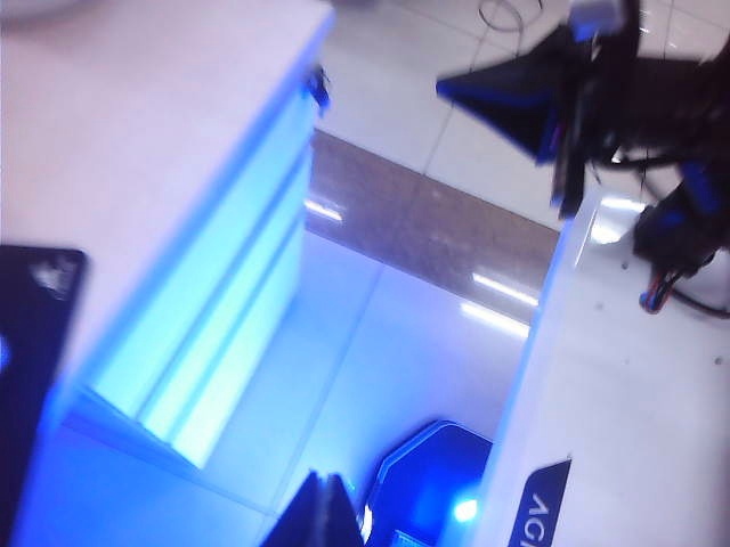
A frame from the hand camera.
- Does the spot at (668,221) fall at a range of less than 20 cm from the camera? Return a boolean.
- False
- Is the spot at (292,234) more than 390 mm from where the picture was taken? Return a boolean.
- True
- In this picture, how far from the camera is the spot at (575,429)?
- 38.3 cm.
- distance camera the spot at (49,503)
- 94.2 cm.
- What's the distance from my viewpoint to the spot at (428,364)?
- 117.7 cm.
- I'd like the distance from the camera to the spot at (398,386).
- 114.2 cm.
